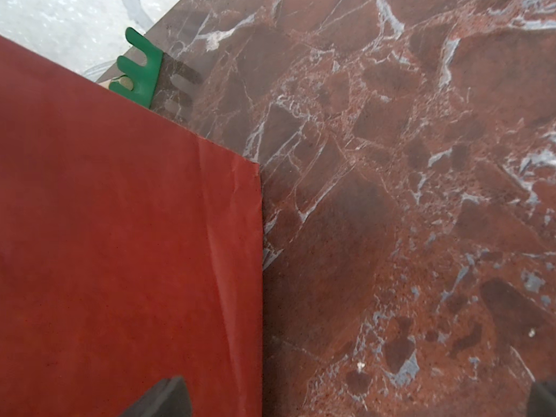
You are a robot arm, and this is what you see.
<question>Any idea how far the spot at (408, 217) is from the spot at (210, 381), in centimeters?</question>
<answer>12.4</answer>
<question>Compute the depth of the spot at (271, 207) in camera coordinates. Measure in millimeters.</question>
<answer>258</answer>
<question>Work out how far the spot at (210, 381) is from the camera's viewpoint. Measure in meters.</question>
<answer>0.190</answer>
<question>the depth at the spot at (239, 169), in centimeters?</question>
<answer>25.6</answer>
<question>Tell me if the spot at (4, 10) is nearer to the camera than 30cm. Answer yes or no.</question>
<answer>No</answer>
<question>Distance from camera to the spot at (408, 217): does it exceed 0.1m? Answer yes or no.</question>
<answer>Yes</answer>
